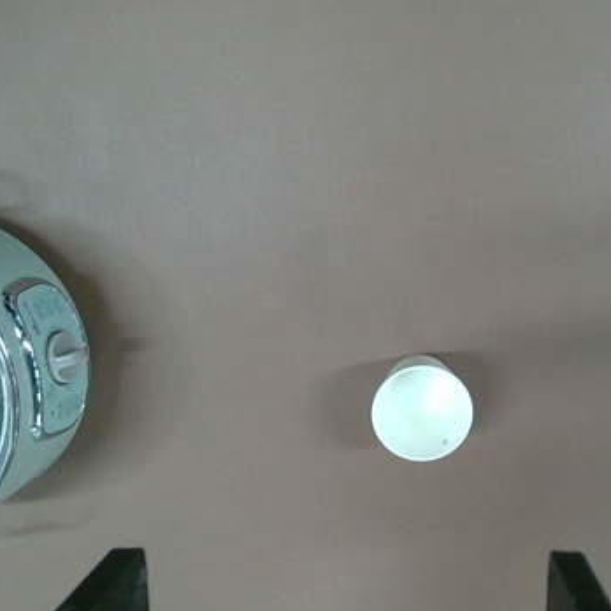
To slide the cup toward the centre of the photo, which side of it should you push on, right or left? right
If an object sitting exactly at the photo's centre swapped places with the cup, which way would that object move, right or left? right
